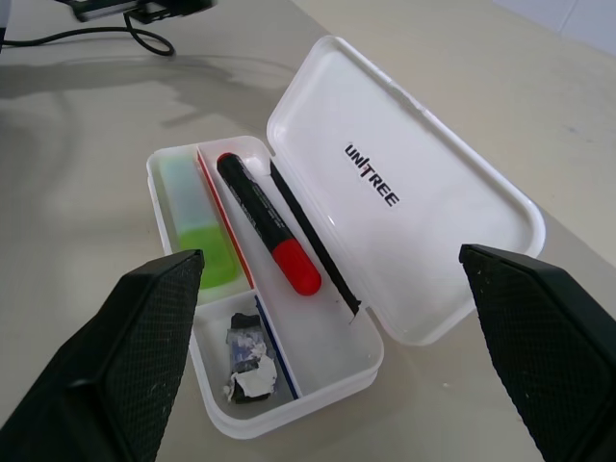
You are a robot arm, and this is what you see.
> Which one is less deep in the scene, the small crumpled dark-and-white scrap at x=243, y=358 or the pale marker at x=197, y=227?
The small crumpled dark-and-white scrap
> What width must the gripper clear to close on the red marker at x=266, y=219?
Roughly 1.8 cm
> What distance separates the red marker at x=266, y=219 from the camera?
Roughly 24.2 cm
